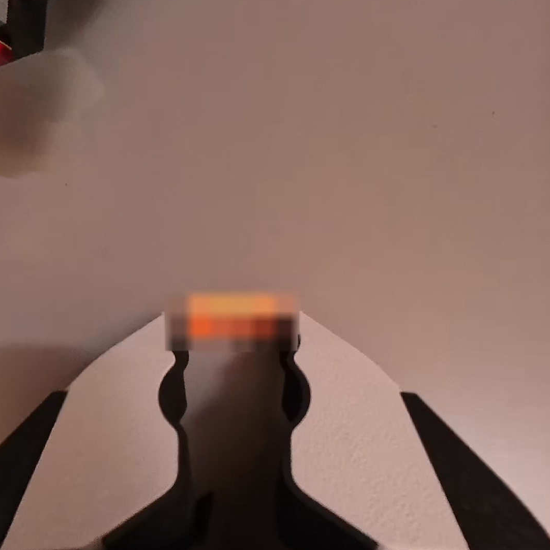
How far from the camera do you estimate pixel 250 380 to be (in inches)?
5.49

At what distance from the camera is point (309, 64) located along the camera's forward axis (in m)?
0.193

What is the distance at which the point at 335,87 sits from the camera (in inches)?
7.43

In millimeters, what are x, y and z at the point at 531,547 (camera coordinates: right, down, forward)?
(38, 42, 61)

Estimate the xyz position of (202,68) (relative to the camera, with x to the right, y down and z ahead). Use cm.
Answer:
(-3.3, -8.3, 19.1)

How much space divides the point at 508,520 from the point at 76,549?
0.068m

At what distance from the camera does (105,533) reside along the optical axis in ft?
0.183

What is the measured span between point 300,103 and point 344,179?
3.9 cm

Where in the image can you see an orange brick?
(240, 321)

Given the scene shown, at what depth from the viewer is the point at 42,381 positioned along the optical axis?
5.35 inches

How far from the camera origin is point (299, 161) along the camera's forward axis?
0.175 meters

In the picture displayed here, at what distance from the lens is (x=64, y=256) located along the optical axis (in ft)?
0.510

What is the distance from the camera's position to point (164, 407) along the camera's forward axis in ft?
0.286
